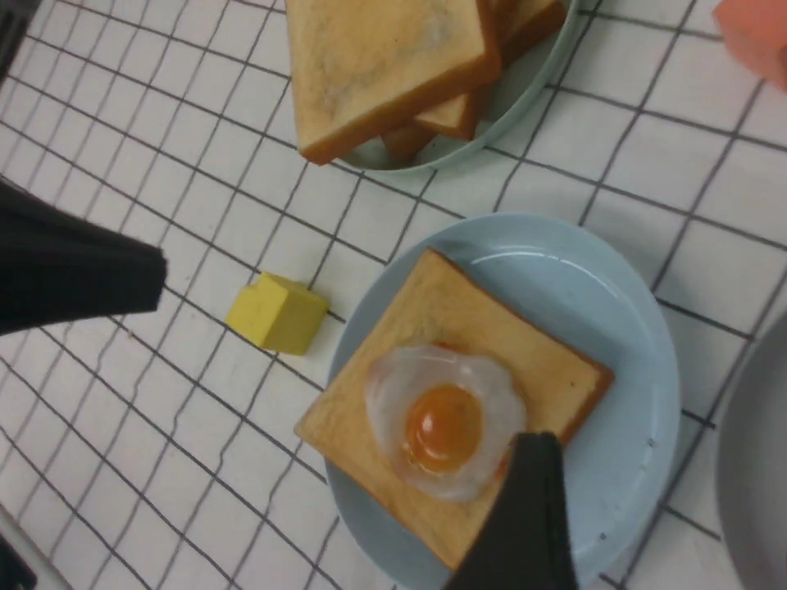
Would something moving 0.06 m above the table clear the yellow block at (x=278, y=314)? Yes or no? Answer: Yes.
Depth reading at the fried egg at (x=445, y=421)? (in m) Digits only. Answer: 0.336
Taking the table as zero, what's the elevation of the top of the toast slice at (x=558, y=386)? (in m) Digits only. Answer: 0.035
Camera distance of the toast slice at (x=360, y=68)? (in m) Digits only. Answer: 0.375
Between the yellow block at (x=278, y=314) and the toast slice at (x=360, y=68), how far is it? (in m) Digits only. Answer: 0.137
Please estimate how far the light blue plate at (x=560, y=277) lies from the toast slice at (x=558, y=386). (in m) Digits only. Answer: 0.057
